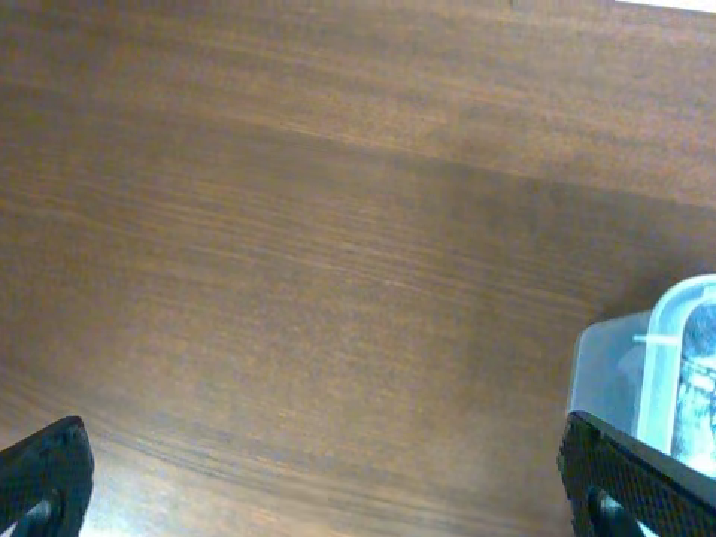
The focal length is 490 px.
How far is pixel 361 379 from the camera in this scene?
35.5 cm

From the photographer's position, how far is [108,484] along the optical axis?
1.159ft

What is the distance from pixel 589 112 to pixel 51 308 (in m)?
0.445

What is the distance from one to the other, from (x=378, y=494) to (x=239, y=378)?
131 millimetres

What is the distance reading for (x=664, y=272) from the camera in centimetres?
35.4

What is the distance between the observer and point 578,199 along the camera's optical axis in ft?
1.194

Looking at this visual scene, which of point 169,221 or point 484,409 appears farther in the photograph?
point 169,221

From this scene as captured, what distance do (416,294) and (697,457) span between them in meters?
0.187

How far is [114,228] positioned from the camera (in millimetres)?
379

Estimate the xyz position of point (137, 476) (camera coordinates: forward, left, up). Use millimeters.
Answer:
(353, 166, -157)

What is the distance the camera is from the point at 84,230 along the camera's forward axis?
1.247 ft

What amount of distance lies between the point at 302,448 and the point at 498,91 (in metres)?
0.306

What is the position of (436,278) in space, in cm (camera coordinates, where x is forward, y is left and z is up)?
(36.2, -5.7, -0.7)

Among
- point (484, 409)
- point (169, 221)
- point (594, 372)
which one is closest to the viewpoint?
point (594, 372)

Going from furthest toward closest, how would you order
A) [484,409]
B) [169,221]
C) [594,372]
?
[169,221] > [484,409] > [594,372]

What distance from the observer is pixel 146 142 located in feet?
1.270

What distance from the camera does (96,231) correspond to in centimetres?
37.9

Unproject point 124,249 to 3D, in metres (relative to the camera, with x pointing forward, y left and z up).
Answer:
(0.376, 0.187, 0.015)

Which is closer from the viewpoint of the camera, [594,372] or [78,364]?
[594,372]

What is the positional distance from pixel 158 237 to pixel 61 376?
133 mm

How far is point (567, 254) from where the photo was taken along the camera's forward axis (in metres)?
0.359

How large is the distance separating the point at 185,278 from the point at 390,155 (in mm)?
185
